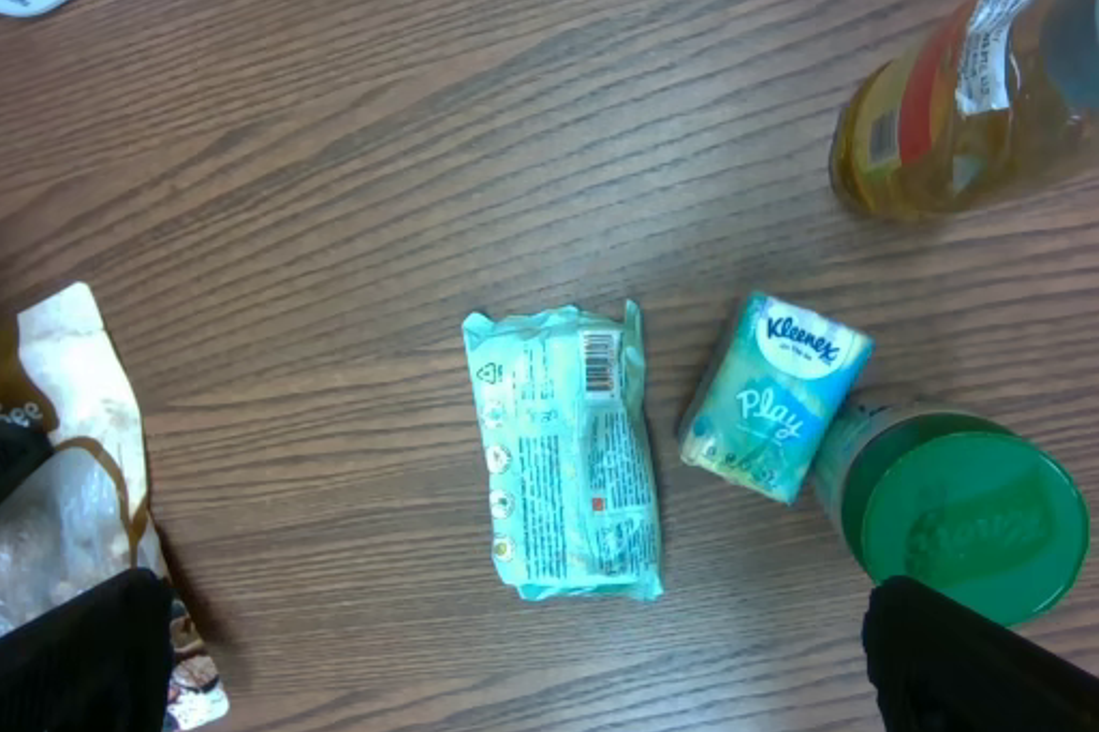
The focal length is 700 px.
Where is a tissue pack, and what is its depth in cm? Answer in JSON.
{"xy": [773, 400], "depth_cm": 27.1}
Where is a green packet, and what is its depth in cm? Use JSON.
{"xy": [563, 454], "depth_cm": 29.3}
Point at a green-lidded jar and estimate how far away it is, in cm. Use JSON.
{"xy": [960, 516], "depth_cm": 21.3}
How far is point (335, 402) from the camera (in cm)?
33.4
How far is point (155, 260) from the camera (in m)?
0.341
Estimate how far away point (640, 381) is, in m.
0.298
